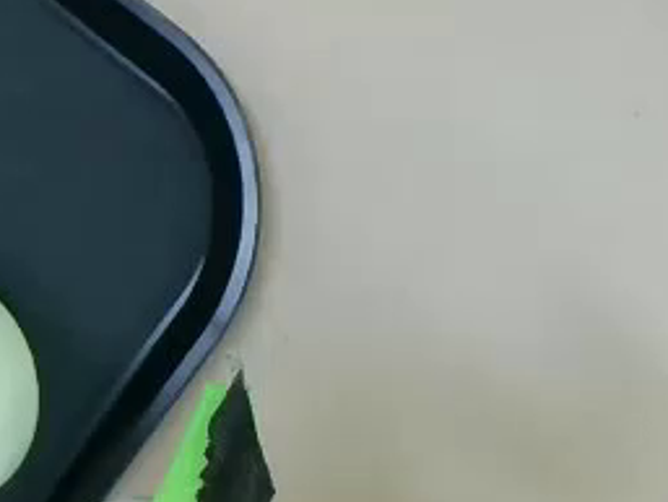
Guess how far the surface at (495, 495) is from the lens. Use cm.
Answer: 24.8 cm
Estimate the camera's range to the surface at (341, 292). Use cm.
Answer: 25.3 cm
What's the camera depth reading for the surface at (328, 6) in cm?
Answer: 25.6 cm
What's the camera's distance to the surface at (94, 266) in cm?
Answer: 24.9 cm
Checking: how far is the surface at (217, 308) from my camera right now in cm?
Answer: 24.2 cm
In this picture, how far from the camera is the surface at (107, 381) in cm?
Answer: 24.9 cm
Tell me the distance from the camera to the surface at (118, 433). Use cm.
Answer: 24.8 cm
